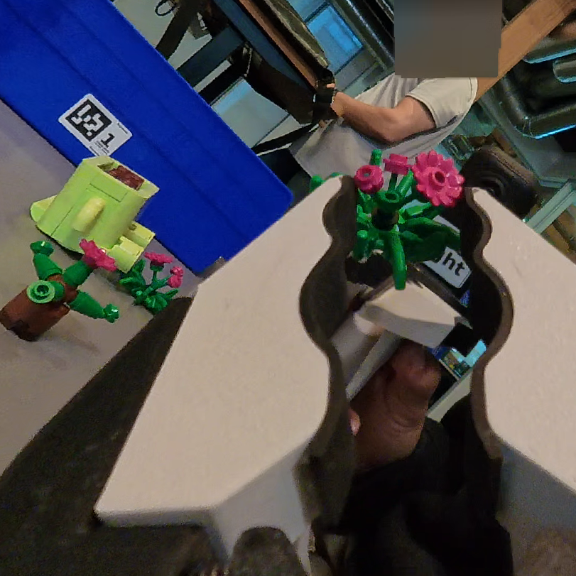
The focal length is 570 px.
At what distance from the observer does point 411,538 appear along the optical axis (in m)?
0.30

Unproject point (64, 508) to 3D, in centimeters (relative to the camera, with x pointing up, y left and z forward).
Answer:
(-2.4, 2.3, 7.3)

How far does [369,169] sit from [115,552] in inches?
3.83

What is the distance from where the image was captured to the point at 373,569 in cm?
29.2

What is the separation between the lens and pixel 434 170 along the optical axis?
0.13 metres

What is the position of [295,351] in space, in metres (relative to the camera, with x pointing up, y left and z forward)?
(-0.009, -0.003, 0.087)

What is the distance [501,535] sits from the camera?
0.873 ft

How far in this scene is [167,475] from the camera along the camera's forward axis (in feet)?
0.24

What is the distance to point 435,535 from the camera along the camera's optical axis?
0.976ft

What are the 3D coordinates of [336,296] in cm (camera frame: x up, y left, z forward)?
(-0.1, -1.1, 10.6)

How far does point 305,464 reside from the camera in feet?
0.24

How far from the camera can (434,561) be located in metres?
0.28

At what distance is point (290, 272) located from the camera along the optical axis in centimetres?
10.2
